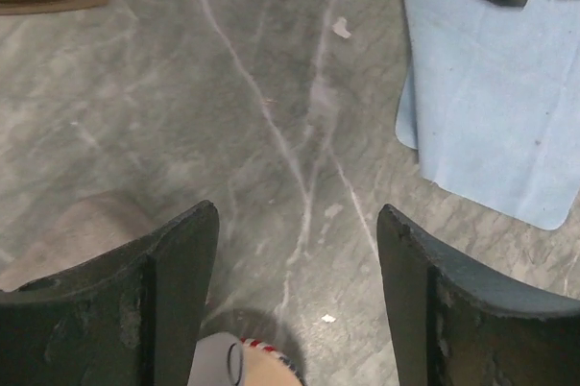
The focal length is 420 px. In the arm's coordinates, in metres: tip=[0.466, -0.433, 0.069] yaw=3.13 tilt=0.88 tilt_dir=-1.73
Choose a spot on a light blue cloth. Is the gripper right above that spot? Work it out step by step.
Light blue cloth: at (516, 75)
Going straight down, the gripper lands at: (282, 194)
Offset right in the picture ≈ 0.117 m
Offset up in the picture ≈ 0.059 m
Picture right, in the arm's axes = (cos(yaw), sin(yaw)) = (cos(3.13), sin(3.13)) = (-1.000, 0.012)
Picture up, in the arm's axes = (-sin(yaw), cos(yaw)) = (-0.012, -1.000)
Move = offset right · picture right + offset up · picture up = 0.117 · (-1.000, 0.012) + 0.059 · (-0.012, -1.000) = (-0.118, -0.058) m
Goal = tip + move = (0.466, -0.433) + (-0.118, -0.058) = (0.348, -0.491) m
Distance to move = √((-0.118)² + (-0.058)²) = 0.131 m
Lined up (within 0.02 m)? 0.131 ≥ 0.02, so no
